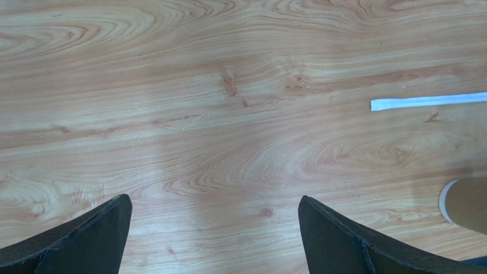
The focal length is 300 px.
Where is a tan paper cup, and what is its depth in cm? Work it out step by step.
Location: (474, 197)
Edges: (473, 178), (473, 229)
Size in pixels = 229 - 178 = 51 px
Actual size: about 6.5 cm
Distance from the camera = focal length * actual size / size in pixels = 300 * 6.5 / 51 = 38.2 cm
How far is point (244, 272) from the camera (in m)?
0.39
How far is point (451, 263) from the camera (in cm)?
7.1
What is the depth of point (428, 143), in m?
0.41
